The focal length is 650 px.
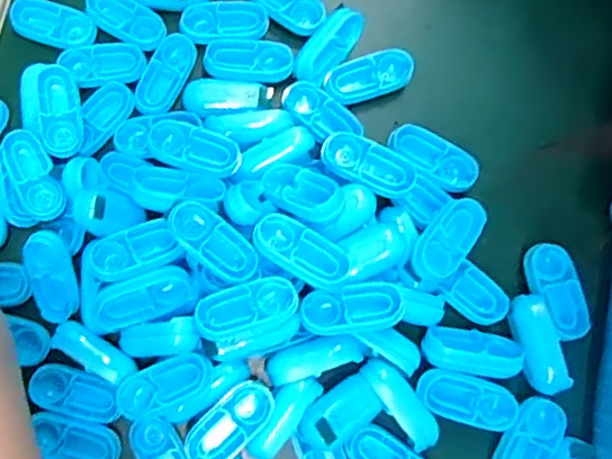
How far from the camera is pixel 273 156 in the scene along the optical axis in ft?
0.772

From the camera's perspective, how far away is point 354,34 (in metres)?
0.257

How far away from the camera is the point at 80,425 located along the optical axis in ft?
0.726

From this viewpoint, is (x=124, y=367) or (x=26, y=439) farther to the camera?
(x=124, y=367)

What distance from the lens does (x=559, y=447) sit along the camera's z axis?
240 millimetres

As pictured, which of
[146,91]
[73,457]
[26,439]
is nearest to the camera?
[26,439]

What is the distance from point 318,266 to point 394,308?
3.0cm

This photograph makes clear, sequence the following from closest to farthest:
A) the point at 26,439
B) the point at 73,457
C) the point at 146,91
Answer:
1. the point at 26,439
2. the point at 73,457
3. the point at 146,91

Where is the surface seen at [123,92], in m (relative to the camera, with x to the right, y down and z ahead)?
(-0.070, -0.053, 0.240)

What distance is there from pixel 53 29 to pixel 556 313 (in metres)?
0.217

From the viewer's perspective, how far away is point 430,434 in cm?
23.2

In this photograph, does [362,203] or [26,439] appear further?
[362,203]

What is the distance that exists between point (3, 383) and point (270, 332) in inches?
3.48

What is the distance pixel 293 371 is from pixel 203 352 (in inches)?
1.29

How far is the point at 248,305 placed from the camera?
21.4 centimetres

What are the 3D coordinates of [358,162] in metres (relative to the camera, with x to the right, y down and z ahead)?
(0.018, -0.024, 0.235)

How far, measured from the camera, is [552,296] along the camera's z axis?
0.252 meters

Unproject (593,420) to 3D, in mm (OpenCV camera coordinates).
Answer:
(97, 65, 245)

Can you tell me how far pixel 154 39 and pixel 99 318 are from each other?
0.109 metres

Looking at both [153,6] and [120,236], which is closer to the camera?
[120,236]

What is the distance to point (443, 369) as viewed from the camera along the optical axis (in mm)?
239

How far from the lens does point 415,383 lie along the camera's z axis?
238 mm

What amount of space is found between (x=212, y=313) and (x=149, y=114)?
0.266 feet
